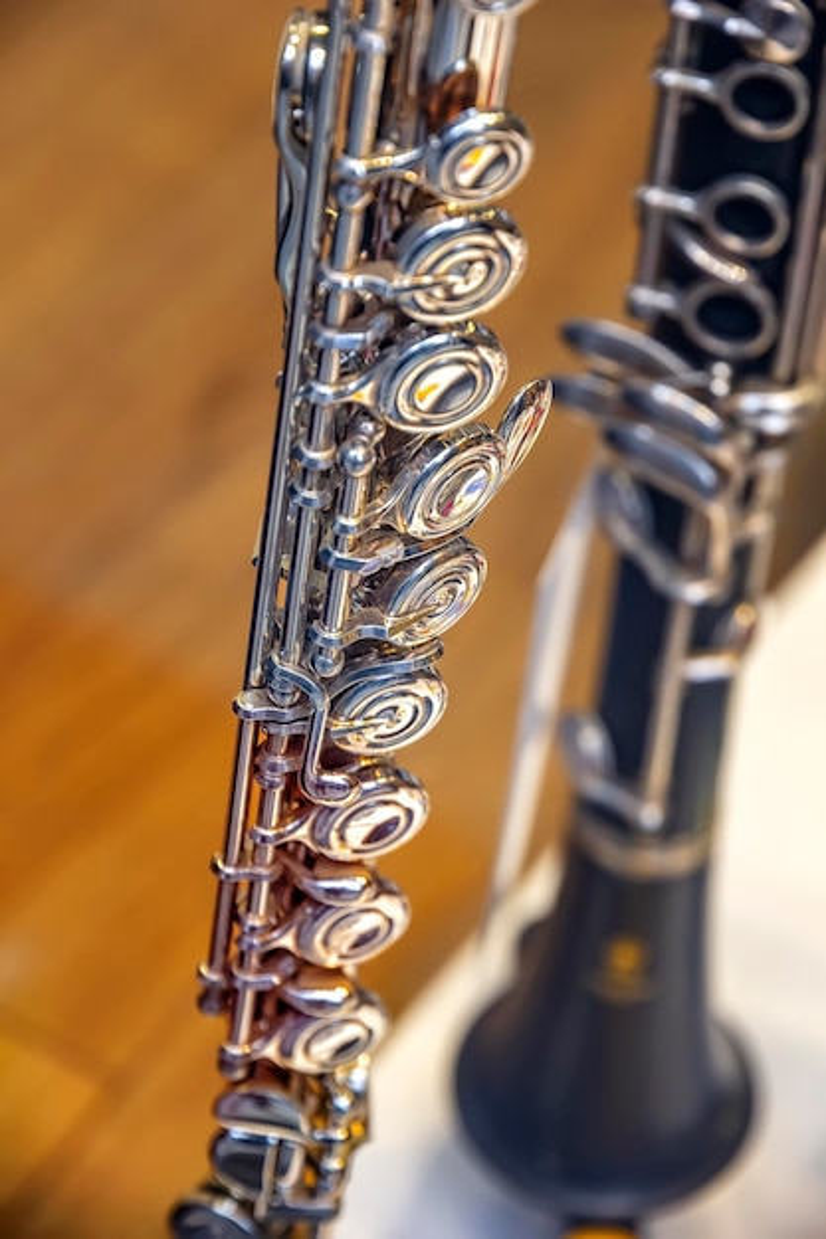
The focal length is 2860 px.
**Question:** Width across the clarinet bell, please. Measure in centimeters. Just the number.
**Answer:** 7.3

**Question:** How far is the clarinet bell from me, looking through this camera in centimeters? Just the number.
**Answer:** 73.2

